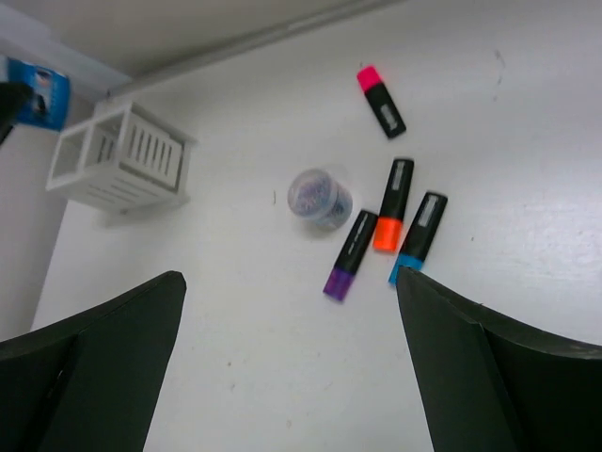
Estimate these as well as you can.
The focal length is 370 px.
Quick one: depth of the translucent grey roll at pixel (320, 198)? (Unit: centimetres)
41.0
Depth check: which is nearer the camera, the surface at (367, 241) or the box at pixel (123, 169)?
surface at (367, 241)
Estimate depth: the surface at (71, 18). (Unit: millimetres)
704
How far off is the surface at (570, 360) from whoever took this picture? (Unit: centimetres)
5.4
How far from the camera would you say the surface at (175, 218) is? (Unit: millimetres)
600
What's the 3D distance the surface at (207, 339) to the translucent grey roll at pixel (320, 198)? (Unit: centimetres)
25.2
